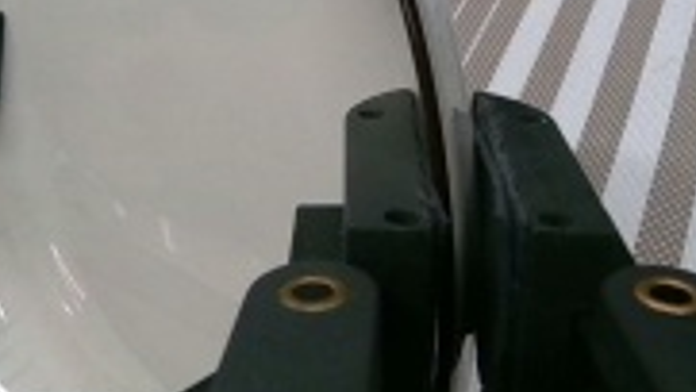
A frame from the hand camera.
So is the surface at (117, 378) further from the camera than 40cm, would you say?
nope
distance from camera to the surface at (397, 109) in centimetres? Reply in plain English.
Measured from the camera, the surface at (397, 109) is 10.2cm away.
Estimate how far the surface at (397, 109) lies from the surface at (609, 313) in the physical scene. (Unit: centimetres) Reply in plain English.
Measured in 3D, the distance from the surface at (609, 313) to the surface at (397, 109) is 4.2cm.
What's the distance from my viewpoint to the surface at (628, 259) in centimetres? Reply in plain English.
Seen from the camera, the surface at (628, 259) lies at a depth of 7.5cm.
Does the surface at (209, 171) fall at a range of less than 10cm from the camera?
nope
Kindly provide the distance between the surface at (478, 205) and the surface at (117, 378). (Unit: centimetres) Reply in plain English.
Measured in 3D, the distance from the surface at (478, 205) to the surface at (117, 378) is 11.5cm.
